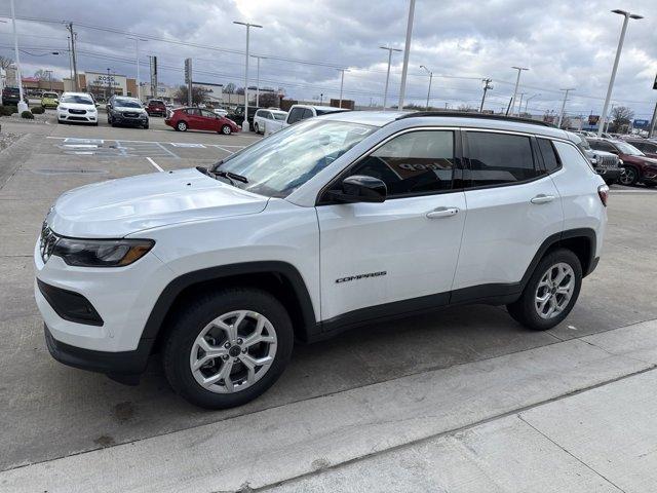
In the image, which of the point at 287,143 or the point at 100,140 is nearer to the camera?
the point at 287,143

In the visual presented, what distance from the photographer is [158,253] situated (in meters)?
2.57

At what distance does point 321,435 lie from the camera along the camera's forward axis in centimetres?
287

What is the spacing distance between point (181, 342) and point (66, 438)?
2.63ft

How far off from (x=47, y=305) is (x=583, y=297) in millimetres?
5181

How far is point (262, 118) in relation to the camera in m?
30.6

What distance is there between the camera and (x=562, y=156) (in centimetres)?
432

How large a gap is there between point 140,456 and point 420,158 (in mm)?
2534

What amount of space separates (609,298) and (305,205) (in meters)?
4.24

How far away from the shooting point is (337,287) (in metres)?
3.16

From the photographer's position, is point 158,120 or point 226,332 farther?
point 158,120

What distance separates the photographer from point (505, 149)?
3.99 metres

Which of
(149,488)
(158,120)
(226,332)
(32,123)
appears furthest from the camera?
(158,120)

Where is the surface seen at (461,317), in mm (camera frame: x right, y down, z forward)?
(1249, 670, 4719)

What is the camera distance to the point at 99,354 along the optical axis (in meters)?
2.63

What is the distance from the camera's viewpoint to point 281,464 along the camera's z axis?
103 inches

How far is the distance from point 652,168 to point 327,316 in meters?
19.9

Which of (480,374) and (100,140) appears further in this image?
(100,140)

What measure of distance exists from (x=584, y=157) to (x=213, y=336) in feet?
11.9

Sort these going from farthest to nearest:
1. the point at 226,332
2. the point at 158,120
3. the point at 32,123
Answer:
the point at 158,120
the point at 32,123
the point at 226,332

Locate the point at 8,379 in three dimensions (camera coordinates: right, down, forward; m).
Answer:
(-2.03, 0.84, 3.19)

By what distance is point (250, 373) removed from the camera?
120 inches

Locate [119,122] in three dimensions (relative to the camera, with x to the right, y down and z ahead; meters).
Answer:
(-11.29, -6.68, 27.14)
